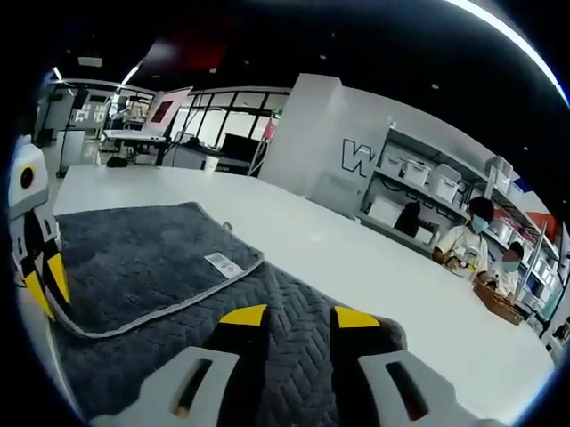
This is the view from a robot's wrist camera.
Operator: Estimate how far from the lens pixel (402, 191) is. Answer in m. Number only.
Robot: 2.35
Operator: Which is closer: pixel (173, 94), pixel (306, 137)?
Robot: pixel (173, 94)
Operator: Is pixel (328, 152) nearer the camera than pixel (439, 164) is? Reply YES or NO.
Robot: NO
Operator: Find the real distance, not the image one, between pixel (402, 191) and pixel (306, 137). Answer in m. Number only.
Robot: 1.61
